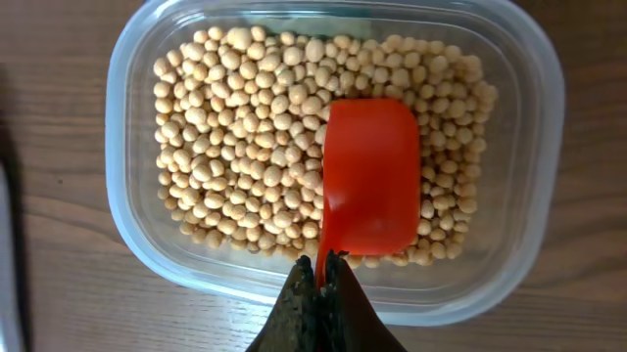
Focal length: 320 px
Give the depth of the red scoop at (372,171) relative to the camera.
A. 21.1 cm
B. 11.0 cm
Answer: B
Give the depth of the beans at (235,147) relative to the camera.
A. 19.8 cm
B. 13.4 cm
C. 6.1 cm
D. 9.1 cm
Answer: B
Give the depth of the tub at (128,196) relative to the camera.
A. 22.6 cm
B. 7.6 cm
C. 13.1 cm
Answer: C
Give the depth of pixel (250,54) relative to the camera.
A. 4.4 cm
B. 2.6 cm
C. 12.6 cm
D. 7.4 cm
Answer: C
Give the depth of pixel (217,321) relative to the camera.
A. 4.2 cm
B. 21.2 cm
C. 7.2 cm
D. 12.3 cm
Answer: B
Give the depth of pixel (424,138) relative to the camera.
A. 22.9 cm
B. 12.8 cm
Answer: B
